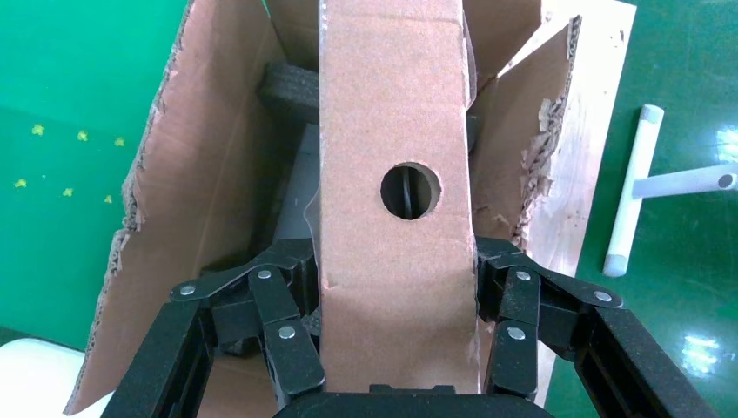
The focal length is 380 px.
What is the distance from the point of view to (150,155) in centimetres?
29.2

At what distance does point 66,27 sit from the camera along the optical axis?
0.522 m

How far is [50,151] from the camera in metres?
0.526

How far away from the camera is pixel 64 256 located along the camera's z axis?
0.533m

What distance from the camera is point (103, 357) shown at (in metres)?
0.287

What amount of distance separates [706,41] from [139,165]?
76.3cm

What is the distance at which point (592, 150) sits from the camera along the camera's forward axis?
0.560 meters

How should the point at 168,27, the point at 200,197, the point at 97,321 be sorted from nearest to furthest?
the point at 97,321
the point at 200,197
the point at 168,27

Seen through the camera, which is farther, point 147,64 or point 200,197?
point 147,64

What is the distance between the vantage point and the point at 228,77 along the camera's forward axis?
0.379 m

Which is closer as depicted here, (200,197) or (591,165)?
(200,197)

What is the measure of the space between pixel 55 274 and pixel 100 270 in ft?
0.204

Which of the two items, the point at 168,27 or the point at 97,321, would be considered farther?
the point at 168,27

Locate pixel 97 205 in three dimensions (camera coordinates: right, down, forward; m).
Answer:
(-0.389, -0.012, 0.533)

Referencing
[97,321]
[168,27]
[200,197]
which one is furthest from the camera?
[168,27]

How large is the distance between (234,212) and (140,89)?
0.236 meters

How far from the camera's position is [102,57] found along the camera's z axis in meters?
0.525

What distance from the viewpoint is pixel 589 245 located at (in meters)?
0.566

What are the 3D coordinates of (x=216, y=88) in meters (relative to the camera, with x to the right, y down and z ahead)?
(-0.150, -0.120, 0.364)

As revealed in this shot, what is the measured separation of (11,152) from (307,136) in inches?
16.20

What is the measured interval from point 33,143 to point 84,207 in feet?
0.367

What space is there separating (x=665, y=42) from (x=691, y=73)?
6.2cm

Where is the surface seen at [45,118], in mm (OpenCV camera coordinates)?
(-454, -132, 524)
